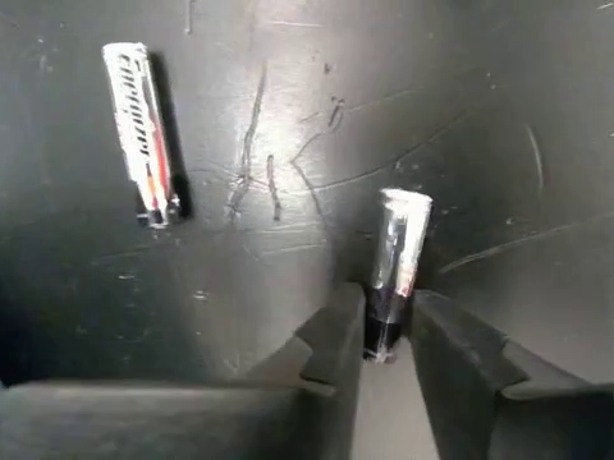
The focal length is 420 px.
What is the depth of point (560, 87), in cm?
8.5
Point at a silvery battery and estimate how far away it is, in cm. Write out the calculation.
Location: (397, 261)
Edge pixels: (385, 360), (407, 190)
Span in the image = √((407 − 385)² + (360 − 190)²) = 171 px
Physical span ≈ 4.1 cm
Distance from the camera = focal length × physical span / span in the image = 420 × 4.1 / 171 = 10.1 cm
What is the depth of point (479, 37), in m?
0.08
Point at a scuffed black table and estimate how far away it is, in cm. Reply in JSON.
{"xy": [577, 153], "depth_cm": 8.8}
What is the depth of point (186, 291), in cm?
10.5
